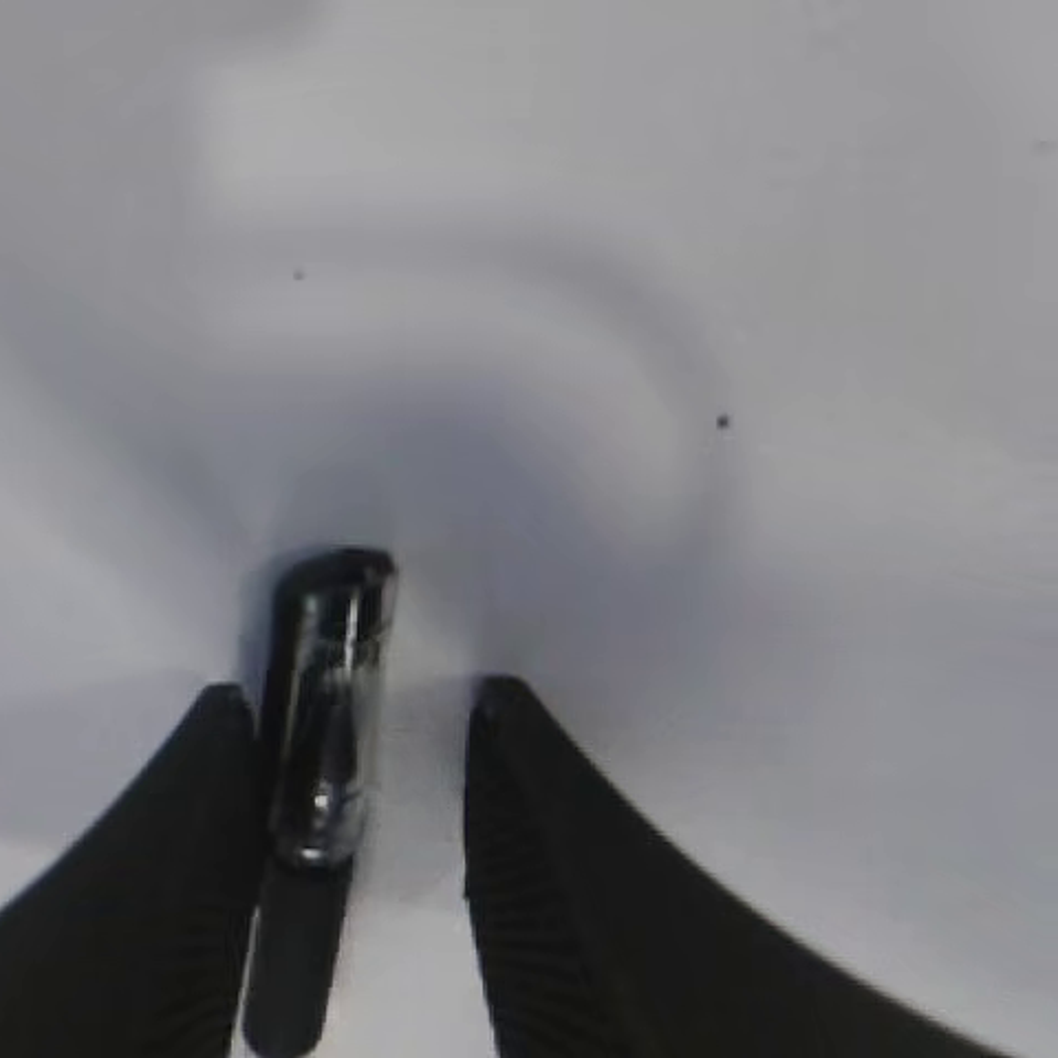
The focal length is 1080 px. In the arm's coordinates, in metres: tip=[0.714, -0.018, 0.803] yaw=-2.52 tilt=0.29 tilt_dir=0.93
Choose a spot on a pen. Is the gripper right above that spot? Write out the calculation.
Pen: at (327, 741)
Going straight down, the gripper lands at: (358, 714)
Gap right in the image: about -0.001 m
Gap up in the image: about 0.004 m
Image right, in the arm's axes = (cos(yaw), sin(yaw)) = (cos(-2.52), sin(-2.52)) = (-0.813, -0.582)
Image up, in the arm's axes = (-sin(yaw), cos(yaw)) = (0.582, -0.813)
Move = gap right * image right + gap up * image up = -0.001 * (-0.813, -0.582) + 0.004 * (0.582, -0.813) = (0.003, -0.003) m
Target = tip + move = (0.714, -0.018) + (0.003, -0.003) = (0.717, -0.021) m
Length of the move = sqrt(0.003^2 + (-0.003)^2) = 0.004 m
Lined up (within 0.02 m)? 0.004 < 0.02, so yes
